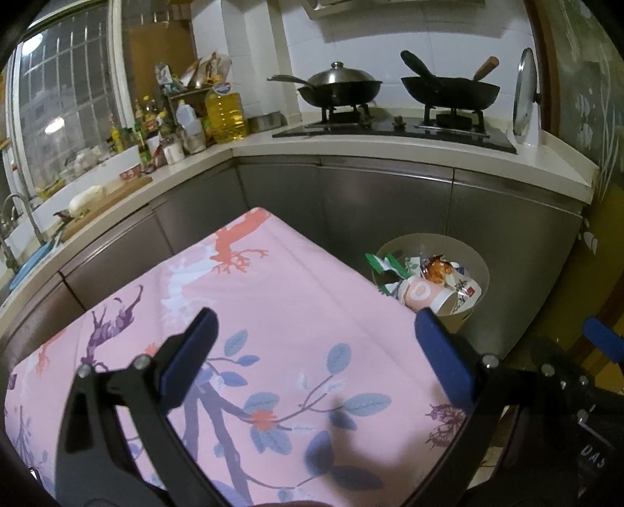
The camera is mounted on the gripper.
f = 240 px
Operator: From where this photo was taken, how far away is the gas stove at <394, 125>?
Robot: 58.7 centimeters.
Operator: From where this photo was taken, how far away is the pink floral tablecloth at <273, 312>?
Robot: 31.8 centimeters.
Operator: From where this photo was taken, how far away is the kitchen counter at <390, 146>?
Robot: 51.0 centimeters.
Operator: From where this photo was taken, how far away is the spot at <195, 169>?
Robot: 72.8 centimeters.
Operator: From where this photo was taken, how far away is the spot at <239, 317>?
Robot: 31.7 centimeters.
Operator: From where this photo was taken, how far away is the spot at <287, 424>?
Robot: 19.6 centimeters.
